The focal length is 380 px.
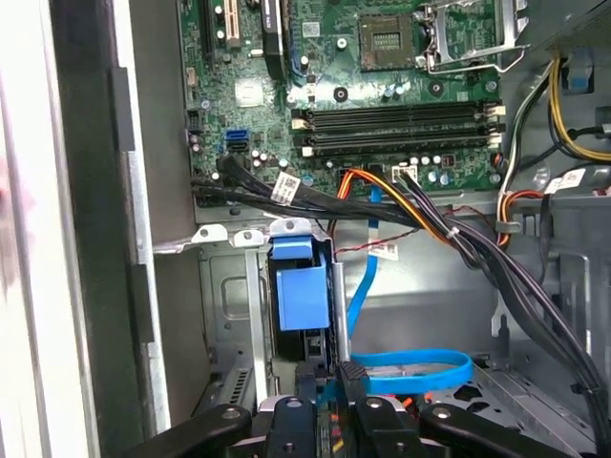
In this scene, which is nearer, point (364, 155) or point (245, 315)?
point (364, 155)

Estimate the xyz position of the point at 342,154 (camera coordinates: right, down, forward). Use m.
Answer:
(0.030, -0.060, 0.288)

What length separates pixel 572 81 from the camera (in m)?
0.305

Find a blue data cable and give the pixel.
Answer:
(412, 385)

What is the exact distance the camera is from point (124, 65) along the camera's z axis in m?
0.145

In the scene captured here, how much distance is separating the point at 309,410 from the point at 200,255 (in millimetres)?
223

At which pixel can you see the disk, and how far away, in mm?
(303, 295), 161 mm

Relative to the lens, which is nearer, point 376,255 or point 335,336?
point 335,336

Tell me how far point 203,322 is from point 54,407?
167 millimetres

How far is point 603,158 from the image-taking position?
26.0cm

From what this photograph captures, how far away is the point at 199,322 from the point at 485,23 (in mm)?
323

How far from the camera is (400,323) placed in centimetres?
32.5

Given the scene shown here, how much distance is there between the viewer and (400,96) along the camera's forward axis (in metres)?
0.295

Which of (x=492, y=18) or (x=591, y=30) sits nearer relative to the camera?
(x=591, y=30)

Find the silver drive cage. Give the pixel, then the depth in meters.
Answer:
(257, 315), 0.165 meters

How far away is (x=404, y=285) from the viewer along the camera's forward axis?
32.4 cm

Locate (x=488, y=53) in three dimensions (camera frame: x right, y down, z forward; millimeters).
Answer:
(139, -134, 281)

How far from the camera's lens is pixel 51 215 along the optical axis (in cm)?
13.9

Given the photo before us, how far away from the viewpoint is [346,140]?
11.27 inches

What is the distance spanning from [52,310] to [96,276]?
2.1 cm
